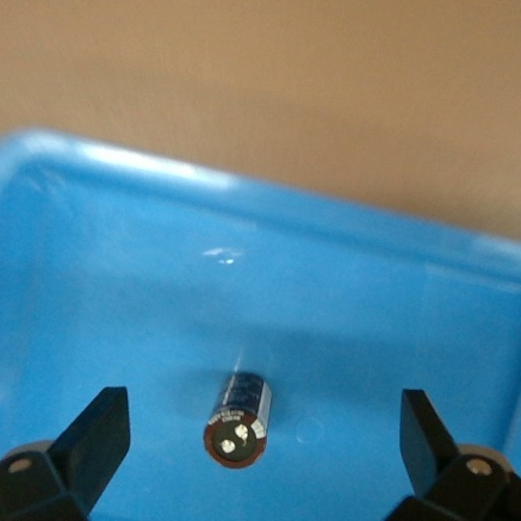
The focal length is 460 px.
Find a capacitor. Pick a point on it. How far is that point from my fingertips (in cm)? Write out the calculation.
Where the fingertips would meet: pixel (264, 414), depth: about 16.4 cm
Capacitor: pixel (239, 422), depth: about 20.2 cm
Forward = object depth - fingertip depth = 20.2 - 16.4 = 3.8 cm
Right of the fingertips: about -1.4 cm
Down from the fingertips: about 1.8 cm
Distance = sqrt(forward^2 + right^2 + down^2) = sqrt(3.8^2 + (-1.4)^2 + 1.8^2) = 4.4 cm
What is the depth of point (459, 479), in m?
0.100
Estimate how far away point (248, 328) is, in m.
0.246
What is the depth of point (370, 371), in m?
0.249
